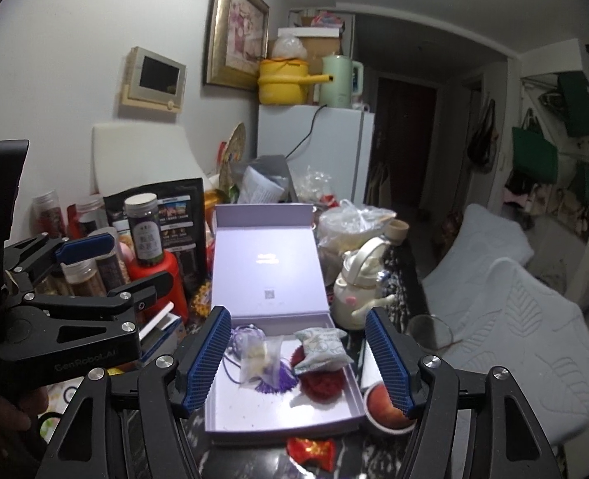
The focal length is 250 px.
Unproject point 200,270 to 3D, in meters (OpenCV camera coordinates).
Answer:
(-0.211, 0.068, 0.540)

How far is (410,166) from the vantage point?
3440 millimetres

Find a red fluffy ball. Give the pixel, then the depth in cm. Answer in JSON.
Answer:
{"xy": [322, 386], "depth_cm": 33.5}

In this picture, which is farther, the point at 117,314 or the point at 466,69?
the point at 466,69

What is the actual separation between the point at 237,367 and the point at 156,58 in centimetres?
73.5

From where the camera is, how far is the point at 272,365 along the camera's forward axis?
0.373m

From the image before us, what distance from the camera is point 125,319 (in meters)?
0.103

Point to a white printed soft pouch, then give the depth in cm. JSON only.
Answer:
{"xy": [322, 348], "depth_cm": 34.6}

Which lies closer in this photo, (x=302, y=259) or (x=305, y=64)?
(x=302, y=259)

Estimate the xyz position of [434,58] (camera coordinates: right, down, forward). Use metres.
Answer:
(1.441, -1.890, 1.836)

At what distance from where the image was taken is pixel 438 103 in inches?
113.70

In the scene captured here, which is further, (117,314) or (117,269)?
(117,269)

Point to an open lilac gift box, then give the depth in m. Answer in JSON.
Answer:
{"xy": [230, 410], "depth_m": 0.320}

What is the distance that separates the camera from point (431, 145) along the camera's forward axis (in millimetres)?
3177

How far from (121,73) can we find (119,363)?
62.9 centimetres

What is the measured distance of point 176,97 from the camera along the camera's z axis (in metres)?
0.590

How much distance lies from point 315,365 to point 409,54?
9.707ft

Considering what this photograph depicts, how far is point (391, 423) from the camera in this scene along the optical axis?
0.253 m

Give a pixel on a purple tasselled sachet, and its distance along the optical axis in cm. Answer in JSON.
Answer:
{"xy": [271, 381], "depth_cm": 36.4}

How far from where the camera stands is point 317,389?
335mm

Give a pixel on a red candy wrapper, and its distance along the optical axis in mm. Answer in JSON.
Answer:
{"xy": [312, 451], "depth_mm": 244}

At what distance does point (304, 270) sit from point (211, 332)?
429 mm
